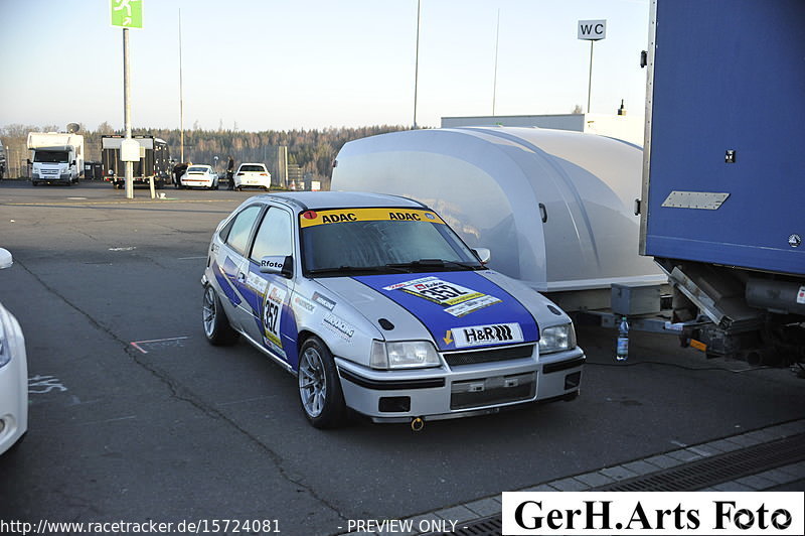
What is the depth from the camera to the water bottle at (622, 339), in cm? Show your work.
Opposite edges: (624, 317), (621, 361)
Actual span parallel to the image plane ~ 39.8 cm
Span in pixels = sqrt((624 - 621)**2 + (361 - 317)**2) = 44 px
Focal length ~ 780 px
Distance = focal length * actual span / span in pixels = 780 * 39.8 / 44 = 705.5 cm
